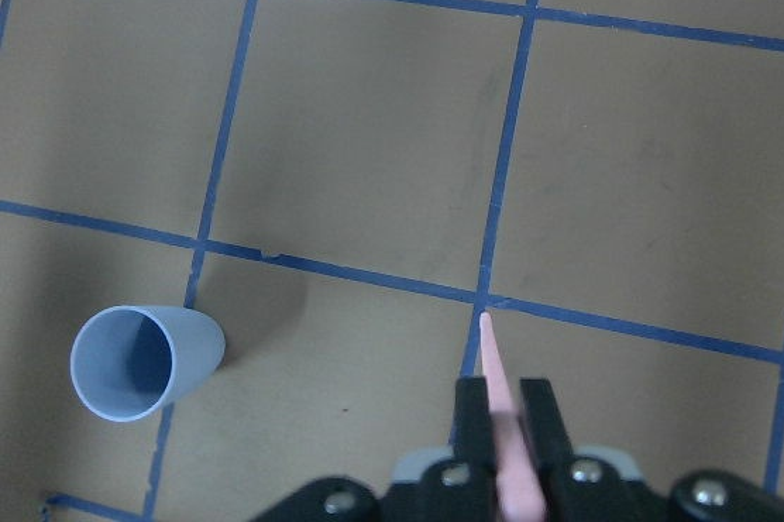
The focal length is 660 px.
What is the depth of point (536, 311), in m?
0.522
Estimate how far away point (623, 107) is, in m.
0.526
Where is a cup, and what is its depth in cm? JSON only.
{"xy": [138, 359], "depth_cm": 52.5}
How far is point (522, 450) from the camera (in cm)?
13.8
